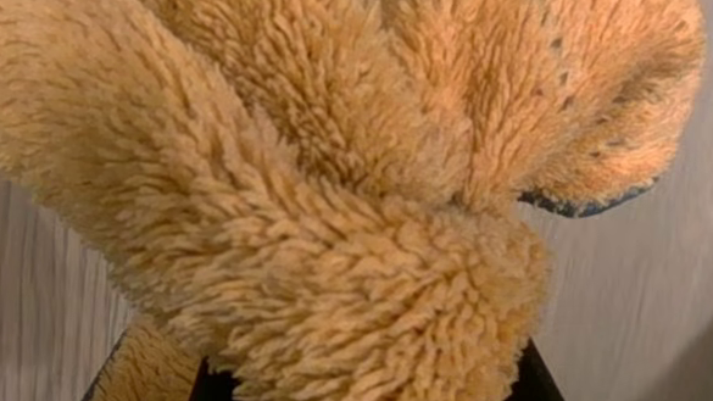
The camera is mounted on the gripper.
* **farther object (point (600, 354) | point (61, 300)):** Point (600, 354).
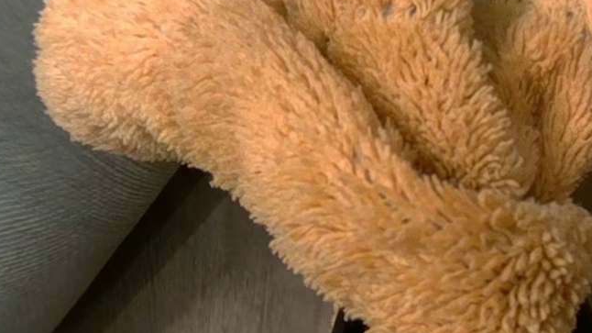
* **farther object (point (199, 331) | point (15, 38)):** Point (199, 331).
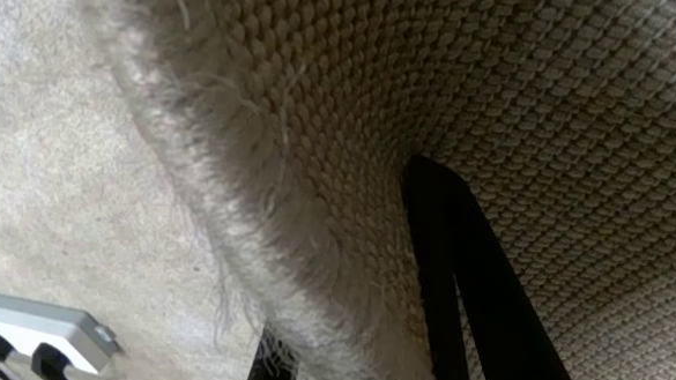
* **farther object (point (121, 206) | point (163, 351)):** Point (163, 351).
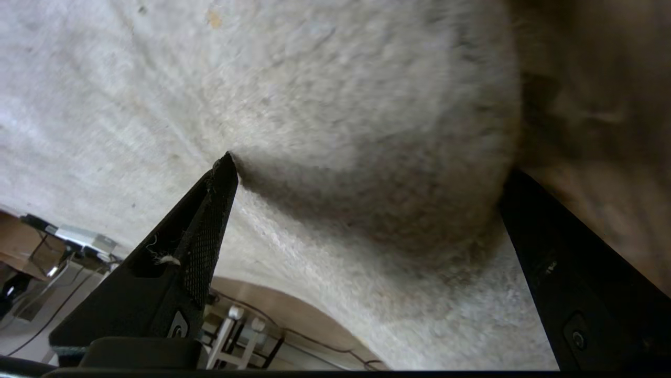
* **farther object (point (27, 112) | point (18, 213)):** Point (18, 213).
